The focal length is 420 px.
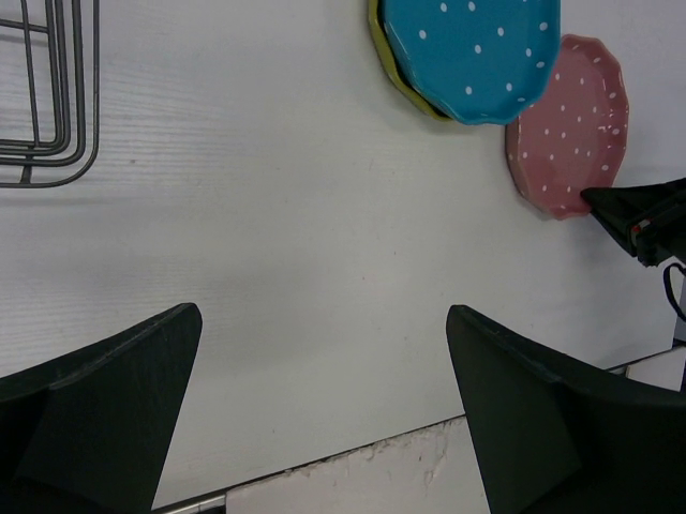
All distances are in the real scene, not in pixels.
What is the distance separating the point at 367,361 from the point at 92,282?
0.241 m

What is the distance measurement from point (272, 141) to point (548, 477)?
11.41 inches

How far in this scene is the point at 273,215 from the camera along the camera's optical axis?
13.03 inches

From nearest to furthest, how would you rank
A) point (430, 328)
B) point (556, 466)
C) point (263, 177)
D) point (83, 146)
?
1. point (556, 466)
2. point (83, 146)
3. point (263, 177)
4. point (430, 328)

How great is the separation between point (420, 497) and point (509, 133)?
1.335 feet

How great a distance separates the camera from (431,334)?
1.416 feet

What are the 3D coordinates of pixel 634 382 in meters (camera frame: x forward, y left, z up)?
(0.078, -0.055, -0.022)

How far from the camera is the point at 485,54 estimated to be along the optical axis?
36.5 cm

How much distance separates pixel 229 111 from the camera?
0.301 metres

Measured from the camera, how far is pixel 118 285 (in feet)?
0.943

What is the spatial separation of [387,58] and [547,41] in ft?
0.583

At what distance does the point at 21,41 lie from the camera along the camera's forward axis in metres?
0.241

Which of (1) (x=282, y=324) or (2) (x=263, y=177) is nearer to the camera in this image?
(2) (x=263, y=177)

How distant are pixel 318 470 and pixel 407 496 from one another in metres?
0.128

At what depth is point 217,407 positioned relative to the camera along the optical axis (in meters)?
0.336

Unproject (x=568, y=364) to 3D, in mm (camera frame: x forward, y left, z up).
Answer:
(89, -49, -22)

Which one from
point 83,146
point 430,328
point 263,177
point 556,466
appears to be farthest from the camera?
point 430,328

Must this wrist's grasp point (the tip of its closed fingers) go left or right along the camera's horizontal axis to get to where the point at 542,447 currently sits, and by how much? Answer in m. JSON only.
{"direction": "right", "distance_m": 0.046}

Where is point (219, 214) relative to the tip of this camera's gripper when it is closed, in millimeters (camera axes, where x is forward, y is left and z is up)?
(162, 83, 53)

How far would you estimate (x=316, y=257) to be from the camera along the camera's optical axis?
35.5 centimetres

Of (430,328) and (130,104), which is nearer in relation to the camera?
(130,104)

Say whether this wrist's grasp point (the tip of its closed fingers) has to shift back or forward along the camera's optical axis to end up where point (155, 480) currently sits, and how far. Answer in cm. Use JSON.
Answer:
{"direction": "back", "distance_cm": 3.4}

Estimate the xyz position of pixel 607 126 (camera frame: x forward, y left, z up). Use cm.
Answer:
(49.4, -32.0, 16.3)

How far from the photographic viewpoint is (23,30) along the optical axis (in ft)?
0.788

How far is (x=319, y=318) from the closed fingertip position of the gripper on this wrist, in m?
0.220

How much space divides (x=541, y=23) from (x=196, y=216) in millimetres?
363

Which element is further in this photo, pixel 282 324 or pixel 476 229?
pixel 476 229
